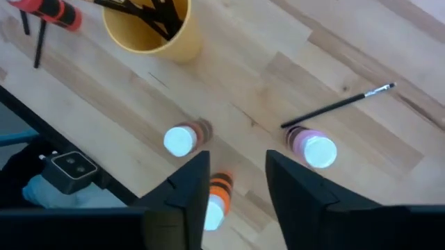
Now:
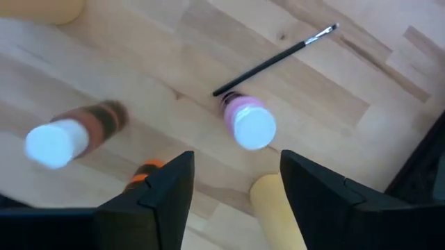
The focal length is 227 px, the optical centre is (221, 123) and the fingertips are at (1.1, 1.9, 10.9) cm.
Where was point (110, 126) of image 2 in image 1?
[206, 137]
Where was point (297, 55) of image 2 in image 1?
[356, 104]
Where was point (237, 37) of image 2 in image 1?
[307, 85]
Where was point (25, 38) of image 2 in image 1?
[157, 70]
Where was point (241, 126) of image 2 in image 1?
[311, 149]
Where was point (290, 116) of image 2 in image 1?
[345, 154]
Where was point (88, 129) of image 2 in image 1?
[198, 135]
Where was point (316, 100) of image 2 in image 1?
[371, 144]
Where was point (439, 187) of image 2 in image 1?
out of view
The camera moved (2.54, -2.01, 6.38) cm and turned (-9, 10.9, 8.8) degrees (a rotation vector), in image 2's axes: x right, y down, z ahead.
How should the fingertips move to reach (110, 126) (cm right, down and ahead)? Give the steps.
Match in image 1: (206, 137)
Lens distortion: small
With the camera's turn undone = (206, 137) rotated by (9, -10.9, -8.8) degrees = (161, 107)
Shift in x = 161 - 110 = 51 px
Pixels from centre = 161 - 221 = -60 px
Depth = (focal length × move right - pixels from centre × move ahead) / shift = (227 × 2.54 - (-60) × 6.38) / 51 = (576.58 - (-382.8)) / 51 = 959.38 / 51 = 18.8 cm
Right of the camera = (x - centre x) × depth / focal length = (110 - 221) × 18.8 / 227 = -9.2 cm
Down from the camera = (y - centre y) × depth / focal length = (126 - 123) × 18.8 / 227 = 0.2 cm
Offset = (right, down, depth) - fingertips = (-9.2, 0.2, 18.8) - (1.1, 1.9, 10.9) = (-10.3, -1.7, 7.9) cm
Between the fingers? no
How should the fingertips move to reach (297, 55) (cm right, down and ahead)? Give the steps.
Match in image 1: (356, 104)
Lens distortion: small
With the camera's turn undone = (356, 104) rotated by (9, -10.9, -8.8) degrees = (299, 54)
Shift in x = 299 - 297 = 2 px, too small to triangulate
Depth ≈ 22.9 cm
Right of the camera = (x - centre x) × depth / focal length = (297 - 221) × 22.9 / 227 = 7.7 cm
Down from the camera = (y - centre y) × depth / focal length = (55 - 123) × 22.9 / 227 = -6.9 cm
Offset = (right, down, depth) - fingertips = (7.7, -6.9, 22.9) - (1.1, 1.9, 10.9) = (6.6, -8.8, 12.0) cm
Between the fingers? no
